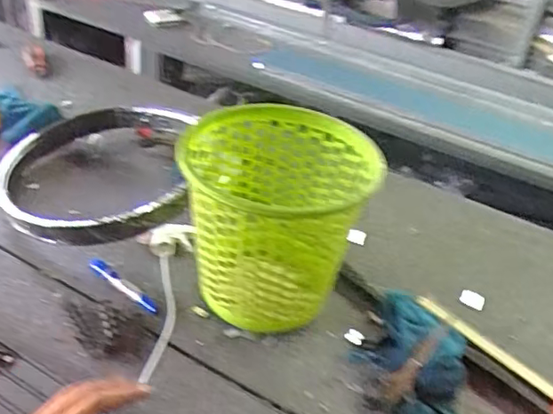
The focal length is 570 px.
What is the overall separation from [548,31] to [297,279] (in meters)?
1.38

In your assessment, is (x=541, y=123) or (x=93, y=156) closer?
(x=93, y=156)

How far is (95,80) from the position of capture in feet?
4.00

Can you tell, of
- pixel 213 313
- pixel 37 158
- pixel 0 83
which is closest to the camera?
pixel 213 313

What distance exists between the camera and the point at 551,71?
1.77 meters

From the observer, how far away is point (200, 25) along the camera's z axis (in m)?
1.52

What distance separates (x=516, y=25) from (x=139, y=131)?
46.63 inches

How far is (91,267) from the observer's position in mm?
803

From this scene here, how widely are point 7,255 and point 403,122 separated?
103.0 cm

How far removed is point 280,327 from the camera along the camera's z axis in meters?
0.76

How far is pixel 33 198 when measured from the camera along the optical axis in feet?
3.00

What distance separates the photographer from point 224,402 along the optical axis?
2.292 feet

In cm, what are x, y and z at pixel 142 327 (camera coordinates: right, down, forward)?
(-17.6, 15.8, 75.3)

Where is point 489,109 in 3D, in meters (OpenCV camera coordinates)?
(0.598, -0.273, 1.608)

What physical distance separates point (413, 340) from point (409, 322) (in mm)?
31

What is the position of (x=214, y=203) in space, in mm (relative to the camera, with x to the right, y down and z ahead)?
(-68, -3, 629)

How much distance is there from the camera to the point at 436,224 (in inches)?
39.71

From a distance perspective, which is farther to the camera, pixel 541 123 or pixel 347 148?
pixel 541 123

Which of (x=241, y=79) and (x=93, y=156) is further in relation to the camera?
(x=241, y=79)

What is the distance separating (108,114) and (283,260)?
528 millimetres

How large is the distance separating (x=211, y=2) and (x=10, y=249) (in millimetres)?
1076

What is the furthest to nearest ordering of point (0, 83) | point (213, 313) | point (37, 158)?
point (0, 83) > point (37, 158) > point (213, 313)

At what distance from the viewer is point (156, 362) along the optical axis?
0.73 meters
